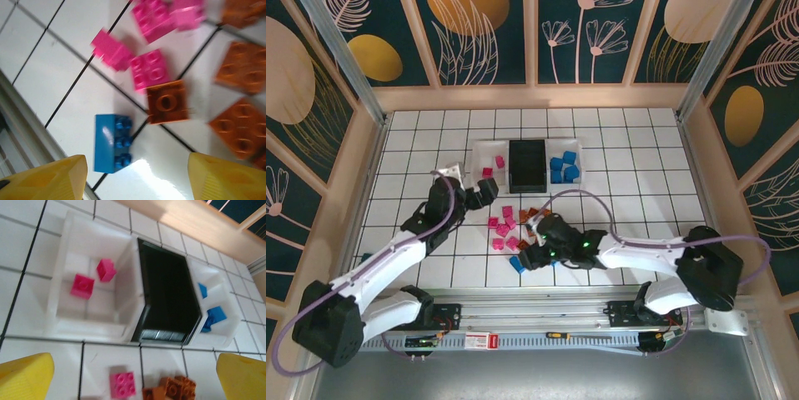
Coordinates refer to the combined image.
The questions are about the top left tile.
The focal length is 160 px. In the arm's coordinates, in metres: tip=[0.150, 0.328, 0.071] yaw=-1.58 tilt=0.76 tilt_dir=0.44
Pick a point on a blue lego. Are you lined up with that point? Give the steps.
Blue lego: at (111, 144)
Spot straight below the gripper: (161, 152)
Offset right in the picture ≈ -0.033 m
Offset up in the picture ≈ 0.009 m
Picture right, in the arm's axes = (cos(yaw), sin(yaw)) = (cos(-1.58), sin(-1.58)) = (-0.009, -1.000)
Picture up, in the arm's axes = (-sin(yaw), cos(yaw)) = (1.000, -0.009)
Move = offset right × picture right + offset up × picture up = -0.033 × (-0.009, -1.000) + 0.009 × (1.000, -0.009) = (0.009, 0.033) m
Goal = tip + move = (0.150, 0.328) + (0.009, 0.033) = (0.159, 0.361) m
Distance to move = √(0.009² + 0.033²) = 0.034 m
Lined up (within 0.02 m)? 0.034 ≥ 0.02, so no
